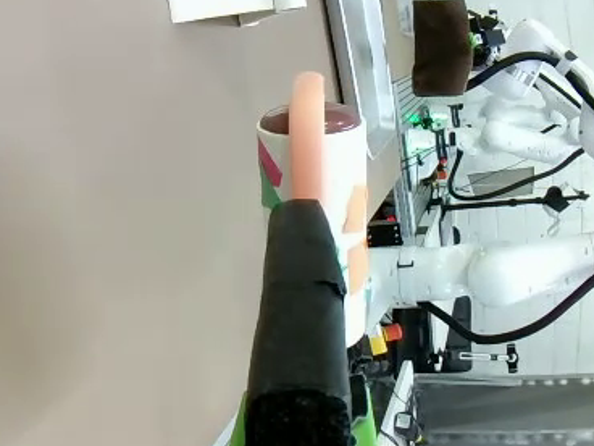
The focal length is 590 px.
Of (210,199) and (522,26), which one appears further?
(522,26)

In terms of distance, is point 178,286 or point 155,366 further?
point 178,286

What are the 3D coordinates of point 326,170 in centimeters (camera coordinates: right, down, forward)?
(1.0, -1.8, 19.6)

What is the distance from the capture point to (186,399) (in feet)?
1.402

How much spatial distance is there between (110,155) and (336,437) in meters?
0.297

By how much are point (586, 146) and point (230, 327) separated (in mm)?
902

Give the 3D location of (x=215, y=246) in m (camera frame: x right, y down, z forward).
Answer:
(-0.068, 0.019, 0.485)

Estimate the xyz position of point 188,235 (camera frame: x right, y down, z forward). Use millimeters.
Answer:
(-84, 9, 446)

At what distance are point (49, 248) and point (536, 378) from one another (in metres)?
4.474

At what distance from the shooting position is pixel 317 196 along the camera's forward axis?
0.191 metres

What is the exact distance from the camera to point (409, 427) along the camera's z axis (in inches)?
54.26

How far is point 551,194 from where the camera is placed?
2544 millimetres

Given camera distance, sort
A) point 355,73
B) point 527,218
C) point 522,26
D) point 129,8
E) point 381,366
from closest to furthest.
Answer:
point 129,8
point 355,73
point 522,26
point 381,366
point 527,218

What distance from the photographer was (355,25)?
96.4 centimetres

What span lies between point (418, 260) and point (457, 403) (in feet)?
11.304

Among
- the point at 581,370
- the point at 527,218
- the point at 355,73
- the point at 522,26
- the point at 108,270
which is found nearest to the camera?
the point at 108,270

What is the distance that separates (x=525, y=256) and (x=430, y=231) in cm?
142.0

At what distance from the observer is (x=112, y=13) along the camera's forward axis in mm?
362

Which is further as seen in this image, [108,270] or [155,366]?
[155,366]

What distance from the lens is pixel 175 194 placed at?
16.88 inches

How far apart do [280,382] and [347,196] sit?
0.112 metres

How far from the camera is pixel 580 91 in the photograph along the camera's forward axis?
3.469 ft

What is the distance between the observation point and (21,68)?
287mm
